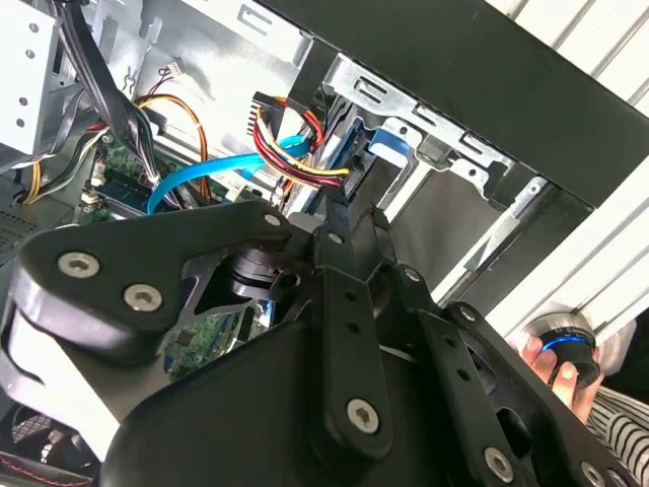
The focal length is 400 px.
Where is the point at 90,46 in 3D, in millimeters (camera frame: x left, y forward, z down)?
(106, 182, -89)

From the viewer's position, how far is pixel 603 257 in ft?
1.230

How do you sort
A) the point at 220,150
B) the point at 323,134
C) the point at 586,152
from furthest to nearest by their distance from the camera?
the point at 220,150
the point at 323,134
the point at 586,152

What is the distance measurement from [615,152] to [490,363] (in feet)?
0.341

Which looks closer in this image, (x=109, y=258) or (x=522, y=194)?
(x=109, y=258)

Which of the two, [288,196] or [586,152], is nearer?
[586,152]

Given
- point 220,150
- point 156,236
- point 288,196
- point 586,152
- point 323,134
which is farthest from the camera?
point 220,150

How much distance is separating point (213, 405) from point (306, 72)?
0.121m

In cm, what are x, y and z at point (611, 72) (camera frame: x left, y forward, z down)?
(-21.6, 29.7, -12.6)

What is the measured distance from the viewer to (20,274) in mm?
63

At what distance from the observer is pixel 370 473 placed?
0.202 ft

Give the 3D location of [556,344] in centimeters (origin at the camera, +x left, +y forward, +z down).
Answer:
(-23.1, 39.4, 10.1)

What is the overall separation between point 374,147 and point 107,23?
19.0 cm

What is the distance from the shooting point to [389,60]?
0.137 metres

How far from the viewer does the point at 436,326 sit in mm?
96

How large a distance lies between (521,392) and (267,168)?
0.278 metres

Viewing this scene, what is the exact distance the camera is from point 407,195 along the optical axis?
0.183 meters

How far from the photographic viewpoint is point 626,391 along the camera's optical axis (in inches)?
24.64

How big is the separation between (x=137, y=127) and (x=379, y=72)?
0.167 meters

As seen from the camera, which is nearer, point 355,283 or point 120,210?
point 355,283

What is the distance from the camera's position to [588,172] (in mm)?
154

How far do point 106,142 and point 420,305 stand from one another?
30.2 centimetres

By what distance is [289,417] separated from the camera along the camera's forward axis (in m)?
0.065
